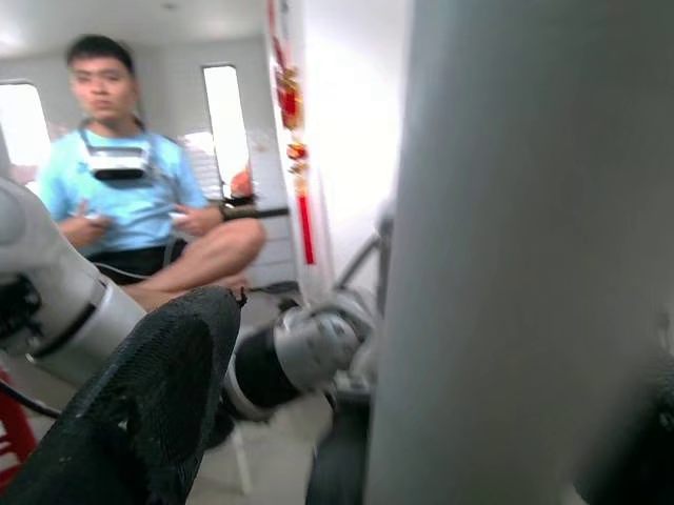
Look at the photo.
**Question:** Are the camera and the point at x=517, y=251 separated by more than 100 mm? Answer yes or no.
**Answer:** No

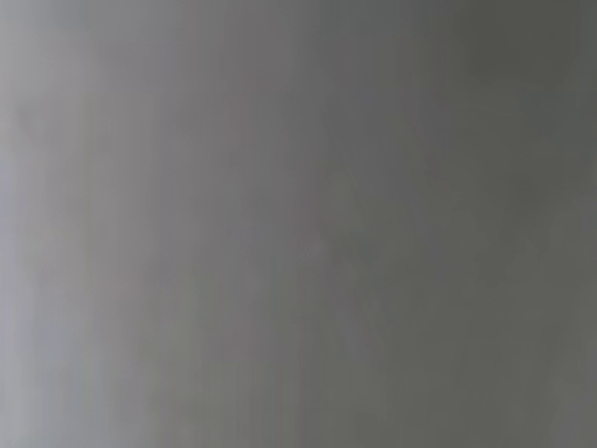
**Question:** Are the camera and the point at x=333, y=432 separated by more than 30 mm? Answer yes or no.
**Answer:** Yes

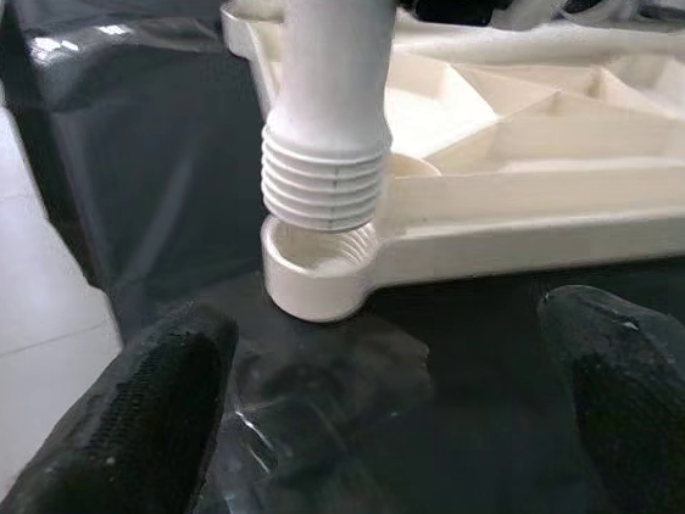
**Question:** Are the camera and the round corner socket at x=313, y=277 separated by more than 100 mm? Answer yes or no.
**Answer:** Yes

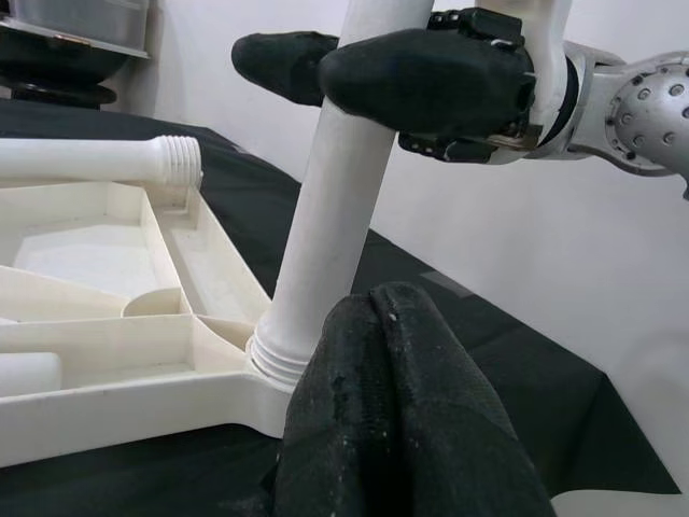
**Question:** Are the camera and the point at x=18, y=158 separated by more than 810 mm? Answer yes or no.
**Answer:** No

